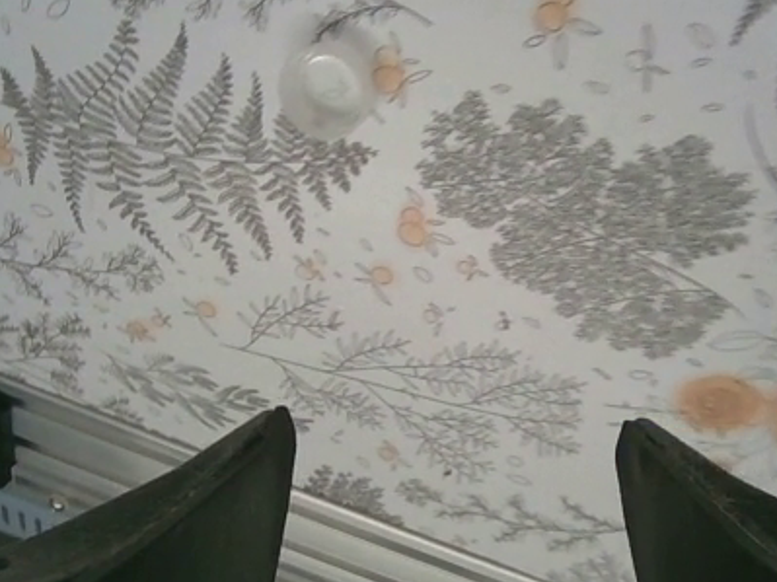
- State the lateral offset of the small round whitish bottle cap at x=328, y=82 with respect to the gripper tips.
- Left 0.048 m
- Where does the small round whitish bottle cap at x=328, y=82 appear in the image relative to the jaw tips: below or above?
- Above
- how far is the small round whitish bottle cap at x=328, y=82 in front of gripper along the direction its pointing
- 0.166 m
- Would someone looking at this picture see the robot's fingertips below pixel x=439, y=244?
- Yes
